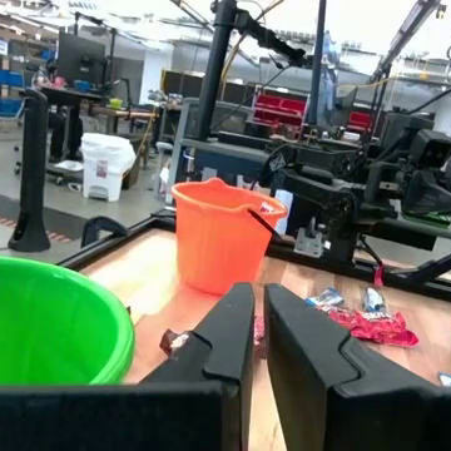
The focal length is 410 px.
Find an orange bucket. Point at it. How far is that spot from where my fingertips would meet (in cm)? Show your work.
Where the fingertips would meet: at (260, 300), depth: about 11.0 cm
Orange bucket: at (223, 237), depth: about 53.1 cm
Ahead = object depth - fingertip depth = 53.1 - 11.0 = 42.1 cm
Right of the fingertips: about -0.9 cm
Down from the fingertips: about -0.9 cm
Distance = sqrt(ahead^2 + right^2 + down^2) = sqrt(42.1^2 + (-0.9)^2 + (-0.9)^2) = 42.1 cm
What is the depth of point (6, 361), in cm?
26.4
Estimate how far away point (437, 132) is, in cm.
59.5
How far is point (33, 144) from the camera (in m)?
2.628
